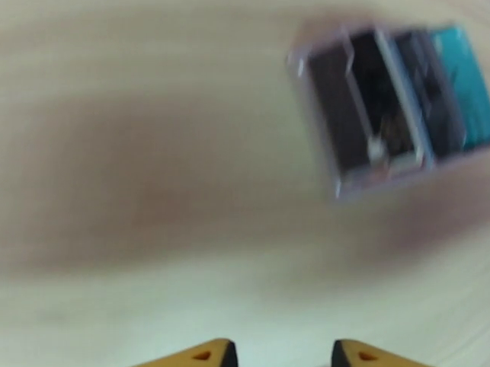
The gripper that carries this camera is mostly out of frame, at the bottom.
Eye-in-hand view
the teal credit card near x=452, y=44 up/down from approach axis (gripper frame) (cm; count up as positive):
9.5
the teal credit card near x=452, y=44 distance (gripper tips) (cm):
22.1
